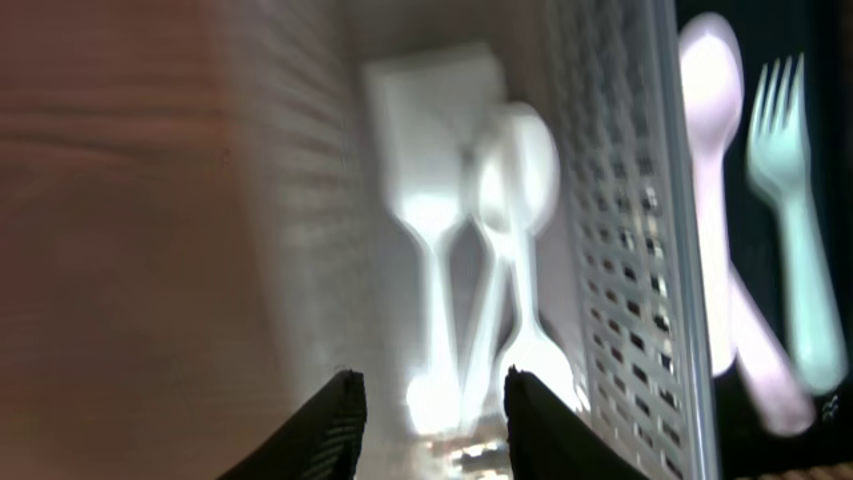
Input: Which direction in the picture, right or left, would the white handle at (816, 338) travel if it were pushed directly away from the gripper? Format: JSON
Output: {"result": "right"}
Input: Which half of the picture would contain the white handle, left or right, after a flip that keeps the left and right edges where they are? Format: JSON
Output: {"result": "right"}
